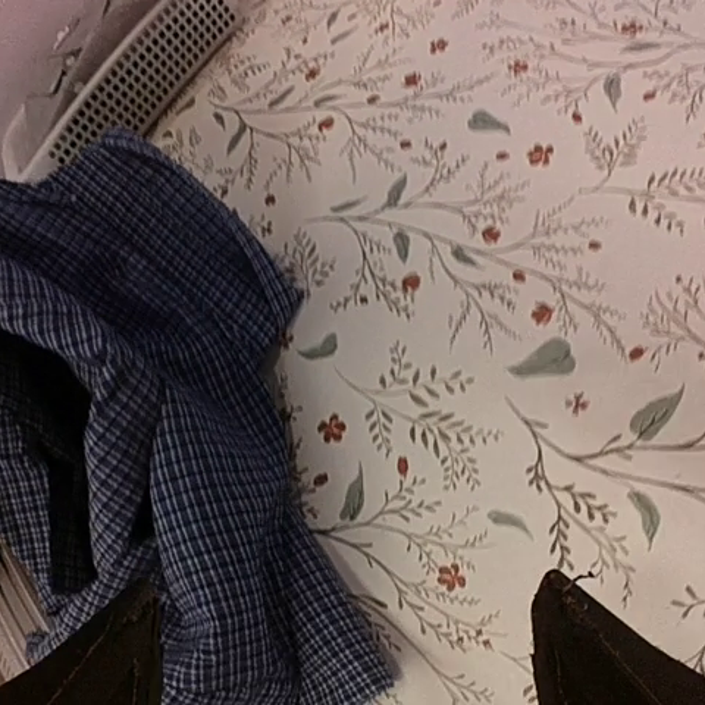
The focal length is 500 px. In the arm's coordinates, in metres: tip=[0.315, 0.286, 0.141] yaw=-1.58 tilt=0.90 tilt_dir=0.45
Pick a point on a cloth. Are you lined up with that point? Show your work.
Cloth: at (75, 326)
Where the gripper would land if it went straight down: (500, 548)
Offset right in the picture: about -0.143 m
Offset up in the picture: about 0.098 m
Picture right, in the arm's axes = (cos(yaw), sin(yaw)) = (cos(-1.58), sin(-1.58)) = (-0.009, -1.000)
Picture up, in the arm's axes = (-sin(yaw), cos(yaw)) = (1.000, -0.009)
Move = offset right * picture right + offset up * picture up = -0.143 * (-0.009, -1.000) + 0.098 * (1.000, -0.009) = (0.099, 0.142) m
Target = tip + move = (0.315, 0.286) + (0.099, 0.142) = (0.414, 0.428) m
Distance to move = sqrt(0.099^2 + 0.142^2) = 0.173 m
Lined up (within 0.02 m)? 0.173 >= 0.02, so no
